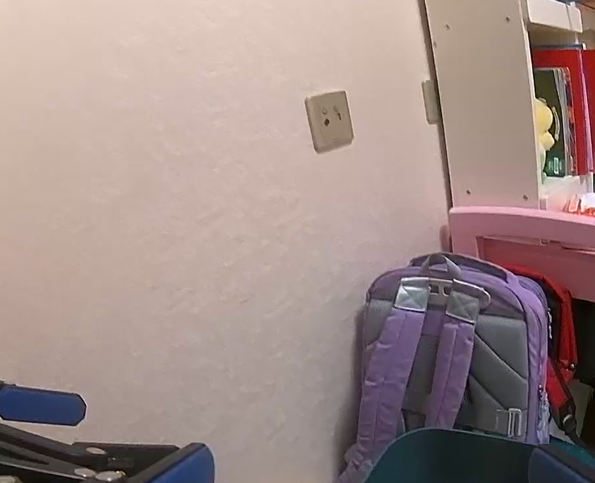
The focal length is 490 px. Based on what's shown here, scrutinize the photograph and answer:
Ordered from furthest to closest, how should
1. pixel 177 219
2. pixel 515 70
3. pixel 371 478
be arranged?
1. pixel 515 70
2. pixel 177 219
3. pixel 371 478

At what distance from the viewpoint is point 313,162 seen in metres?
0.73

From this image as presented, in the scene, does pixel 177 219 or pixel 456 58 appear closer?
pixel 177 219

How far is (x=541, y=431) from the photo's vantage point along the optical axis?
0.64 m

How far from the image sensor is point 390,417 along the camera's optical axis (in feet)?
2.30

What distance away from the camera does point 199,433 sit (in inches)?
25.07

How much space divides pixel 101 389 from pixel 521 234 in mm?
720

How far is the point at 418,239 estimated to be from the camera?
2.979 ft

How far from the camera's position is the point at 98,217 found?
536 mm

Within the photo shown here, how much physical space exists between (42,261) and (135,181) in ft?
0.47

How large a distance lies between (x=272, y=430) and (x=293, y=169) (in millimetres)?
399

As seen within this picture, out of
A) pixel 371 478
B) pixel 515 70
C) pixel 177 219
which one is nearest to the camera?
pixel 371 478

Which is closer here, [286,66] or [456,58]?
[286,66]

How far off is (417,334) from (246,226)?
0.29 metres

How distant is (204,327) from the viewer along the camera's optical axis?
63.9cm

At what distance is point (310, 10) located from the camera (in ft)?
2.28

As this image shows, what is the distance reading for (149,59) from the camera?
55.4cm

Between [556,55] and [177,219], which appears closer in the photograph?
[177,219]

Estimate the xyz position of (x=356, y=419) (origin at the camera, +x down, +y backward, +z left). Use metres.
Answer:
(0.325, -0.844, -0.104)

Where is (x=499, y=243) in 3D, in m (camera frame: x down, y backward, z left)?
(-0.005, -0.868, -0.380)

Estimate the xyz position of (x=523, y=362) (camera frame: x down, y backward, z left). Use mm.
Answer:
(161, -602, -310)

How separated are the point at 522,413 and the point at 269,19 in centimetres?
67.3

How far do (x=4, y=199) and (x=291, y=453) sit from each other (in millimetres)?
585
